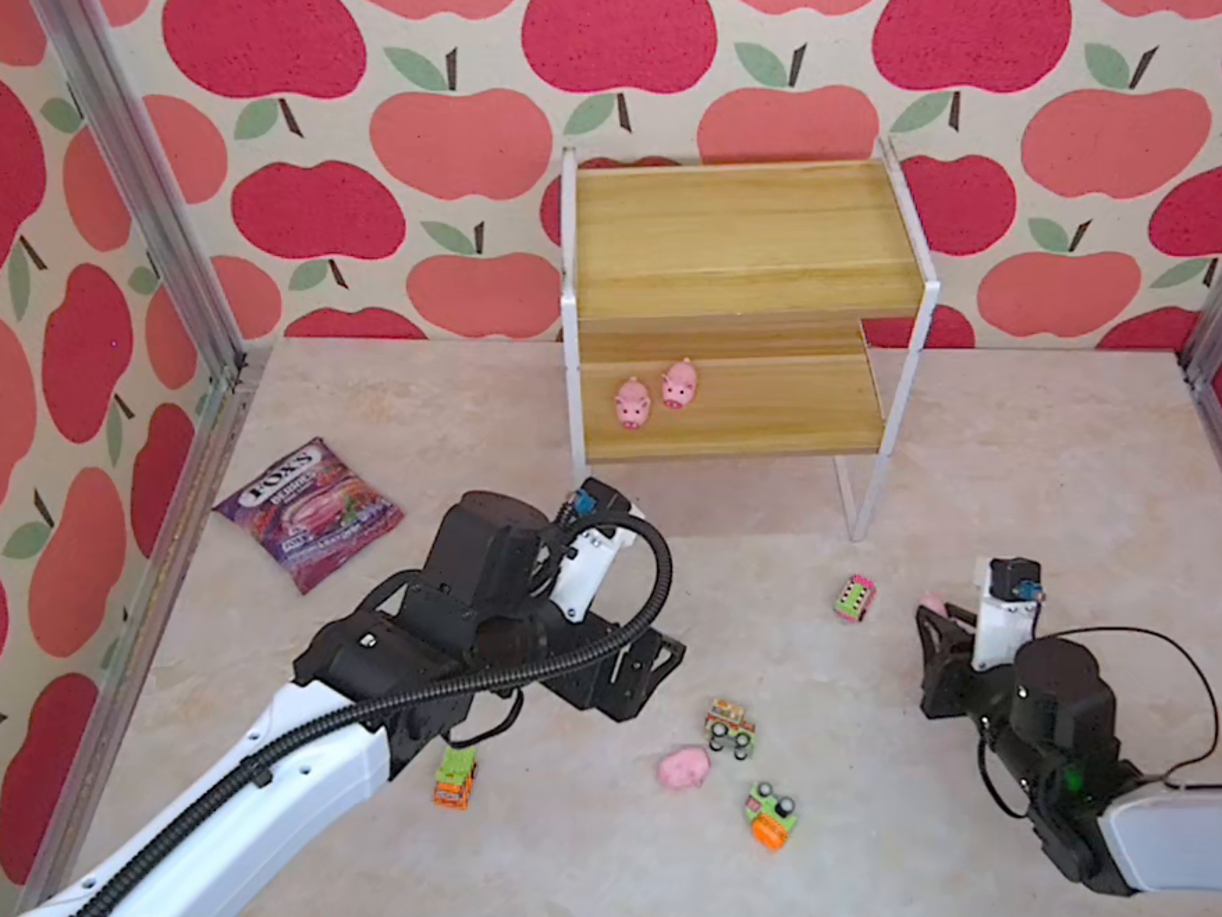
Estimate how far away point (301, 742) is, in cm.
51.0
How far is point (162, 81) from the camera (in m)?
1.000
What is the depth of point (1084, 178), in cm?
109.6
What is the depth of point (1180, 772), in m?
0.683
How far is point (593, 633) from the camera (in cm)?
68.6
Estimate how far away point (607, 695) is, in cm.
70.0
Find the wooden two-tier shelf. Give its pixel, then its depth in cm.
(714, 308), 80.7 cm
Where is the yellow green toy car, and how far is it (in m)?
(728, 727), 0.903 m
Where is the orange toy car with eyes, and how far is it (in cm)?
(771, 816), 85.9 cm
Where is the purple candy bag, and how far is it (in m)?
(315, 512), 1.047 m
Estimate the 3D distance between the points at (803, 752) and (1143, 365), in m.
0.669
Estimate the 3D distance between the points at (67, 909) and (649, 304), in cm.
54.2
